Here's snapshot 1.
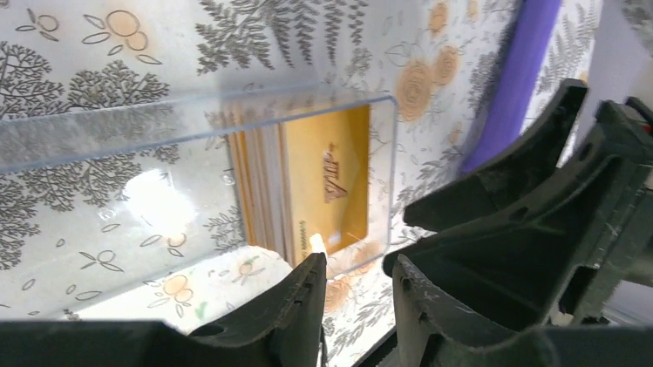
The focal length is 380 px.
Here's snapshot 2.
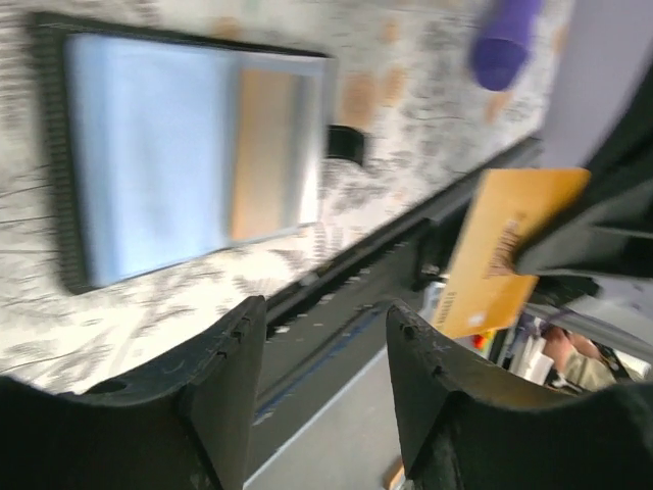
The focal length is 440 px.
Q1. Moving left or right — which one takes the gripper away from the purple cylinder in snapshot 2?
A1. left

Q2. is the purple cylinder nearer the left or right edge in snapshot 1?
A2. right

